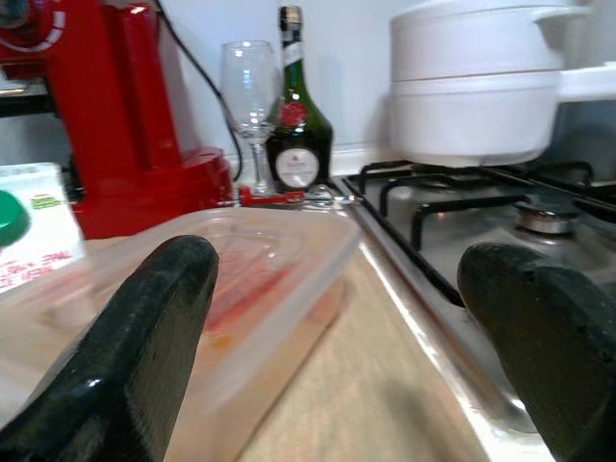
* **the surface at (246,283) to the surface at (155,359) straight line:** 14 cm
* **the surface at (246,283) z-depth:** 21 cm
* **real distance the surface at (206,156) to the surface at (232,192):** 6 cm
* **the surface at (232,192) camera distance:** 52 cm
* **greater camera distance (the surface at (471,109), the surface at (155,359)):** The surface at (471,109)
